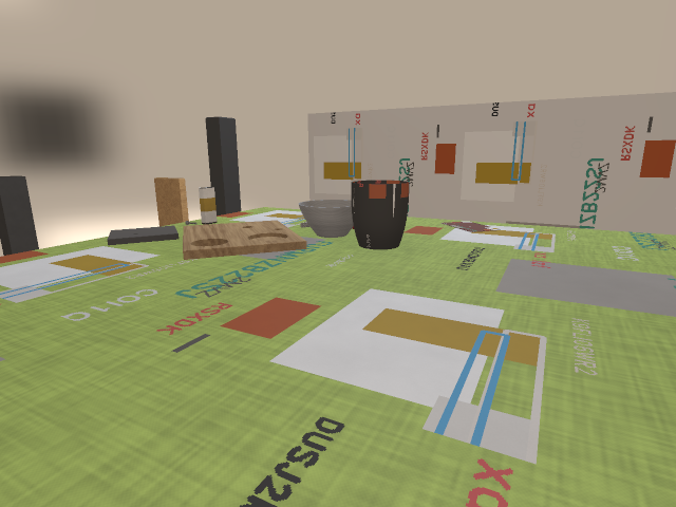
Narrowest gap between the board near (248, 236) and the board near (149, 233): 0.6cm
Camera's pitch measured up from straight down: 76 deg
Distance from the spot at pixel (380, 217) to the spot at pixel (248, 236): 17.8cm
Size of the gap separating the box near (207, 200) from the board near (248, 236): 6.1cm
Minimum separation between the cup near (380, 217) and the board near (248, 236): 6.2cm
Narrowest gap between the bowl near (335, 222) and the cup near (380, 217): 1.2cm
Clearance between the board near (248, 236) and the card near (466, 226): 25.7cm
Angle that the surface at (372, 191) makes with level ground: 90 deg
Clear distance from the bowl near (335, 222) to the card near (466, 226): 15.9cm
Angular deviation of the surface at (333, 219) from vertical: 27 deg
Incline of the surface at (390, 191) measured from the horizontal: 90 deg
